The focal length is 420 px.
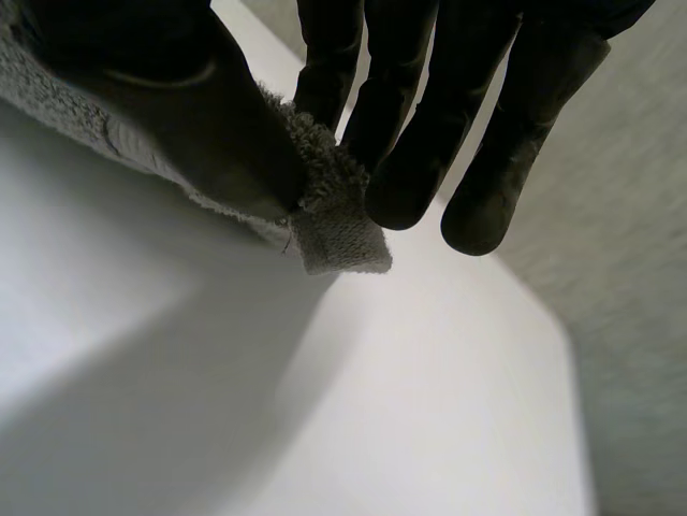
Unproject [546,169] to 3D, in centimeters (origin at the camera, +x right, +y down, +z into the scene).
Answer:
(31.2, -12.8, 63.3)

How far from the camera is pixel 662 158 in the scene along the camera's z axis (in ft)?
1.833

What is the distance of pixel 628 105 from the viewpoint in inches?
22.01

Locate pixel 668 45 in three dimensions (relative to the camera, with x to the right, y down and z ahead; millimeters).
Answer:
(408, -259, 521)

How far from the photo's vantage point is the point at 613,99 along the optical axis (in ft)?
1.852

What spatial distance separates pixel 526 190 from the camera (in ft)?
2.158

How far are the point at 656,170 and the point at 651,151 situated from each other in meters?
0.027

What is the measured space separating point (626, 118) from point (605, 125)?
0.94 inches

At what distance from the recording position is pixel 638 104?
55.3 cm

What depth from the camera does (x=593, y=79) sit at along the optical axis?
56.9cm

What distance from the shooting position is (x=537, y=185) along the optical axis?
0.647 meters

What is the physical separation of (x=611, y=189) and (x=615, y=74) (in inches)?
6.06

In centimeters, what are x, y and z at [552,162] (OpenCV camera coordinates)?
(31.7, -13.7, 62.8)

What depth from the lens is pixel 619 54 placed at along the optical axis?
1.793 feet

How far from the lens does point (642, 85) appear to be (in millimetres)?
545
